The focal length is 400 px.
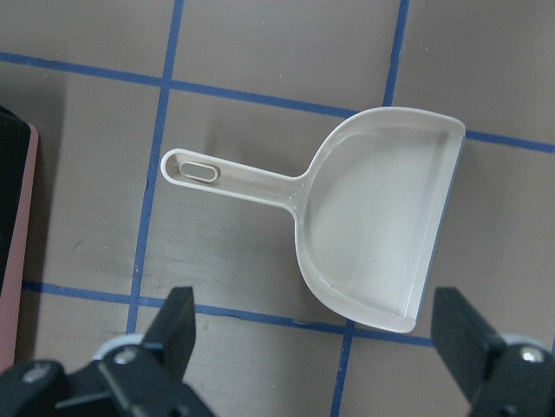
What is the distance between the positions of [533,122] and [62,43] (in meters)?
0.532

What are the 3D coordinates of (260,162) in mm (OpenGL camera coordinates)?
(-23, 48, -437)

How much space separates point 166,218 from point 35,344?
190 millimetres

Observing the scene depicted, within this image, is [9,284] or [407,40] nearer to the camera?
[9,284]

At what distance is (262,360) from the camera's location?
1.417ft

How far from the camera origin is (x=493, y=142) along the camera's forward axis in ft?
1.496

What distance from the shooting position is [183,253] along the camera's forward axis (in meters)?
0.426

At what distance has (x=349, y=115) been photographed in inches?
17.59

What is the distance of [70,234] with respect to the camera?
42.3 cm

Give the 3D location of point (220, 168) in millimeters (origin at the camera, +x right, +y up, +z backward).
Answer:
(-65, 41, -431)

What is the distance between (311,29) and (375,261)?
26.5cm

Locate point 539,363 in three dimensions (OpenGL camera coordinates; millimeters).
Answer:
(62, -37, -95)

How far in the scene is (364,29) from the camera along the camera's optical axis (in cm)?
44.8

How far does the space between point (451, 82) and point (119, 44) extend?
1.207ft

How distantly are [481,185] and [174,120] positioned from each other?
0.349m

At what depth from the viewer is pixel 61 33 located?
42.8 centimetres

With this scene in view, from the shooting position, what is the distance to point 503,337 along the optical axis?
0.106 metres

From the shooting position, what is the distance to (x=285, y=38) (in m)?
0.443

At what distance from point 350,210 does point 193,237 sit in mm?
172
